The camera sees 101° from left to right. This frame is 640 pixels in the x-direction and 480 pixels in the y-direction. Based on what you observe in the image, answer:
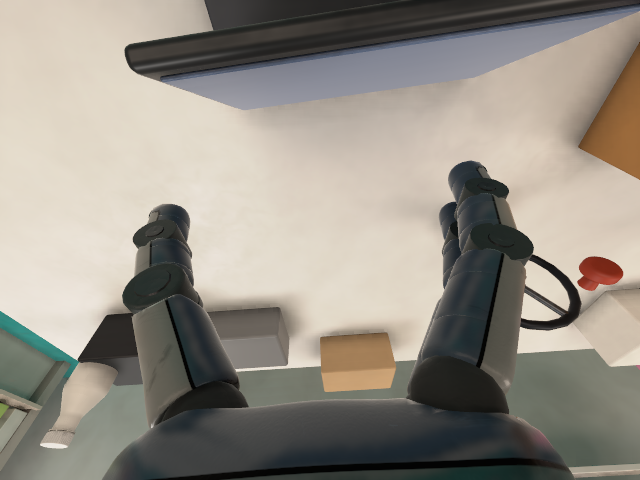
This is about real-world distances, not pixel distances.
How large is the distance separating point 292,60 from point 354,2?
16.4 cm

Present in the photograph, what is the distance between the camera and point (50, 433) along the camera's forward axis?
1.401ft

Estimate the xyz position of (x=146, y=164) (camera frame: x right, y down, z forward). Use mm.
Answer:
(-229, -100, 347)

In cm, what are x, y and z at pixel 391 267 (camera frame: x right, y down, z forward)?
(13.5, 5.2, 49.7)

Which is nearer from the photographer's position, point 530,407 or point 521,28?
point 521,28

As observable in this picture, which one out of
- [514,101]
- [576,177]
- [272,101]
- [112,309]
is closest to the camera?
[272,101]

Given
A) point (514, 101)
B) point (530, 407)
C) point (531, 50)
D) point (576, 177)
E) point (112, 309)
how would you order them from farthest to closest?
1. point (530, 407)
2. point (112, 309)
3. point (576, 177)
4. point (514, 101)
5. point (531, 50)

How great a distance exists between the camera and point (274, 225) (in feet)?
1.383

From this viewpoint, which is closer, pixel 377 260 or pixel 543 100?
pixel 543 100

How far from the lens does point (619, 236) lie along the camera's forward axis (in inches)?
18.24

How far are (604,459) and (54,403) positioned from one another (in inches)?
175.35

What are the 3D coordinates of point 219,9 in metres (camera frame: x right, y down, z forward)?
(-0.090, -0.206, 0.235)

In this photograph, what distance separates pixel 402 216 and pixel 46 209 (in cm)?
53.5

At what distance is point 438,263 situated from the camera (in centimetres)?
49.4

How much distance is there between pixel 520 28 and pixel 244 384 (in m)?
2.793

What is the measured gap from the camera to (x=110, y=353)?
0.496 meters

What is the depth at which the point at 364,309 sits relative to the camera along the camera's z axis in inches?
23.11

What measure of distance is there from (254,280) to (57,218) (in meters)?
0.313

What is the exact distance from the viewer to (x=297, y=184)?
374 mm

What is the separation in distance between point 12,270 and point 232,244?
15.88 inches

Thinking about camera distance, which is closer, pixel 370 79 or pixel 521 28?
pixel 521 28

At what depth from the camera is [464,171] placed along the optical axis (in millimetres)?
101

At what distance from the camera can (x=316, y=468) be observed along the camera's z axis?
0.031 m
